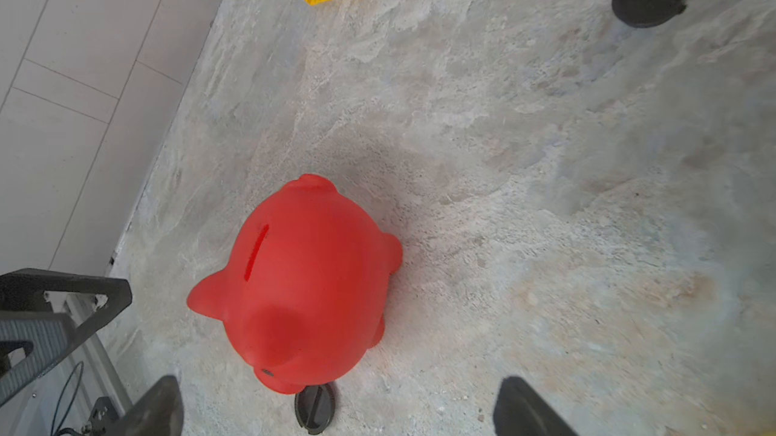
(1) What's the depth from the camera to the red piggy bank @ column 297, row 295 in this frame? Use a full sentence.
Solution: The red piggy bank @ column 297, row 295 is at a depth of 8.8 in.
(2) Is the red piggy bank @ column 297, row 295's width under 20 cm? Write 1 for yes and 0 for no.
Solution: 1
